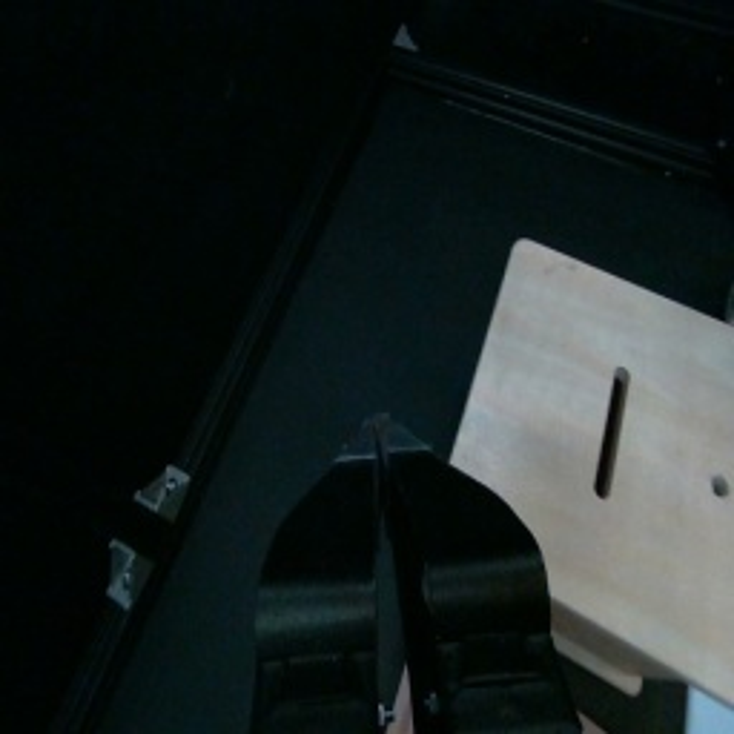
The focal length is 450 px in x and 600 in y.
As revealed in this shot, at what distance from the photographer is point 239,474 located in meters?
0.36

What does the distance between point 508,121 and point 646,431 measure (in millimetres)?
331

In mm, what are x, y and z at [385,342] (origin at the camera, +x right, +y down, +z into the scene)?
(23, -19, 394)

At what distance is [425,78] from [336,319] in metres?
0.25

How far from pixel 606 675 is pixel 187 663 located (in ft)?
0.92

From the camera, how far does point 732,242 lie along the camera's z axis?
0.41m

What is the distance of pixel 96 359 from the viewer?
262 mm

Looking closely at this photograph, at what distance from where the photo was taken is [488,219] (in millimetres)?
436

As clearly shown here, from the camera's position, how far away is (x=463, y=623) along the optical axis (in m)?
0.07

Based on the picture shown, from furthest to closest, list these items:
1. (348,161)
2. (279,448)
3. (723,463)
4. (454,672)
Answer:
(348,161) > (279,448) > (723,463) > (454,672)

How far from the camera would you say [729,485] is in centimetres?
23.4

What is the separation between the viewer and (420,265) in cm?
42.1

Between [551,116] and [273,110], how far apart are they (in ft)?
0.99

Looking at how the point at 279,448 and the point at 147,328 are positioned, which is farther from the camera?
the point at 279,448

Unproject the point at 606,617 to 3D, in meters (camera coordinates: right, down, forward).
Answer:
(0.120, 0.090, 0.214)

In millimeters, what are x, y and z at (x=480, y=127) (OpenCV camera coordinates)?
(131, -197, 481)

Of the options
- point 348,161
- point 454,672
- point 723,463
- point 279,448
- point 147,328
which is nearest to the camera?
point 454,672

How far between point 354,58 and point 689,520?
0.43 metres

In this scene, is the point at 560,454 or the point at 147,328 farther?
the point at 147,328

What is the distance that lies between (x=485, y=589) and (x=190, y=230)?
0.29 metres

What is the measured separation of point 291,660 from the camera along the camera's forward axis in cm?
7.0

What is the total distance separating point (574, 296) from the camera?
276mm

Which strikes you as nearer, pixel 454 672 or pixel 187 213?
pixel 454 672
